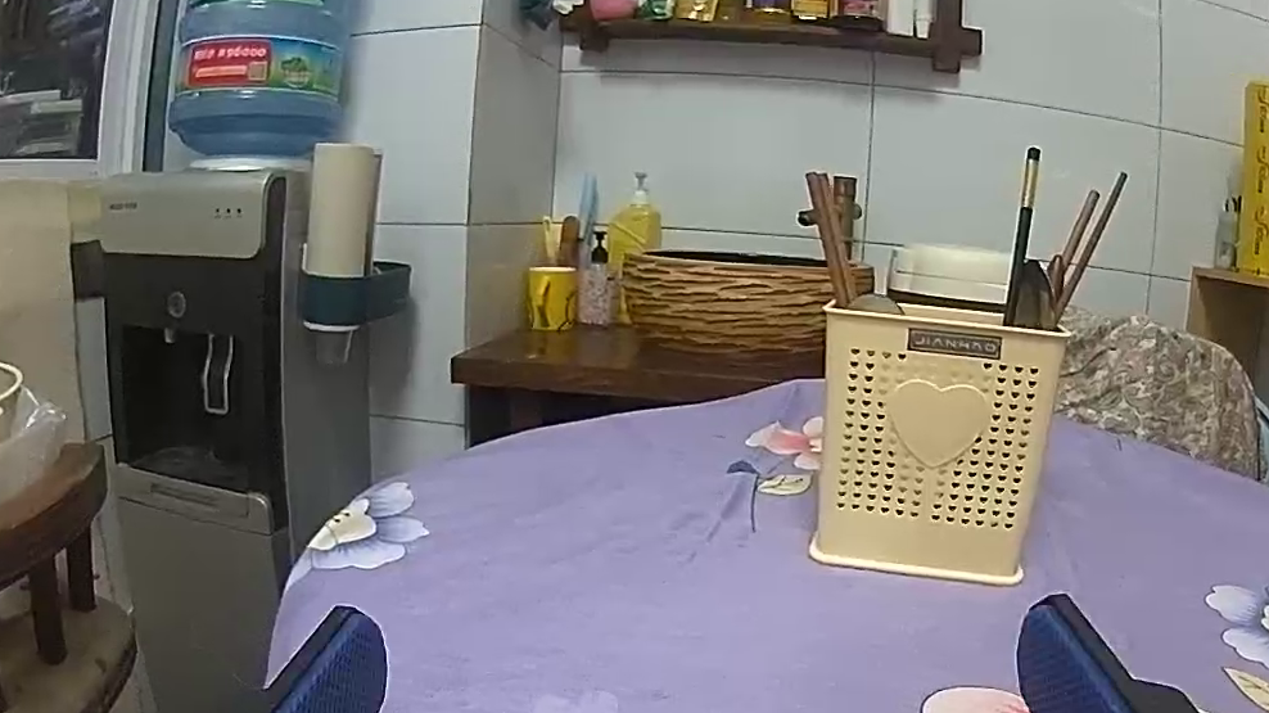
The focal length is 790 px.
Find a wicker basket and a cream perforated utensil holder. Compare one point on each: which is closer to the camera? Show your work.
Wicker basket: at (703, 301), depth ≈ 105.4 cm
Cream perforated utensil holder: at (939, 398), depth ≈ 43.1 cm
Compare the depths: 43.1 < 105.4
Closer to the camera: cream perforated utensil holder
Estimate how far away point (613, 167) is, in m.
1.455
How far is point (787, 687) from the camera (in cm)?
33.5
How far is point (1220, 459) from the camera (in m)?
0.968
